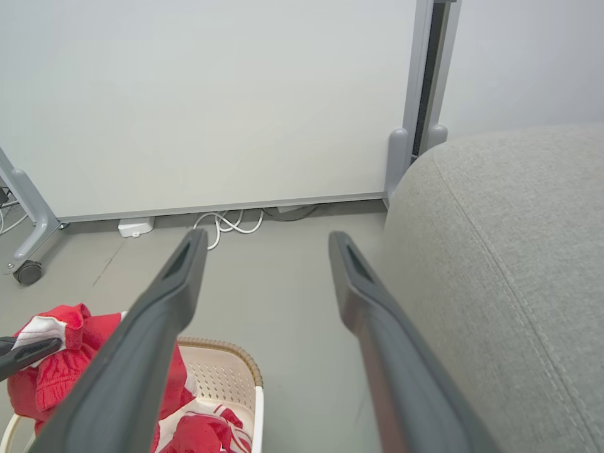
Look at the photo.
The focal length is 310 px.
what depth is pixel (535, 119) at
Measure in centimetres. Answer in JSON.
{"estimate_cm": 68.1}
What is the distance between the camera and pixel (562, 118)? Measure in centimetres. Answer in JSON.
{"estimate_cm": 67.8}
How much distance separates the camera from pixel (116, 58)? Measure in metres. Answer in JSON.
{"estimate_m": 0.564}
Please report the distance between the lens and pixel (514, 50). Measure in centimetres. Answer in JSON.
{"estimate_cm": 59.0}
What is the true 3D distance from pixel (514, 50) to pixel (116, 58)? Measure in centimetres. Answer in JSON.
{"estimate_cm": 76.5}
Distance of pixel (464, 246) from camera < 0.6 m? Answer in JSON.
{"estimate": true}
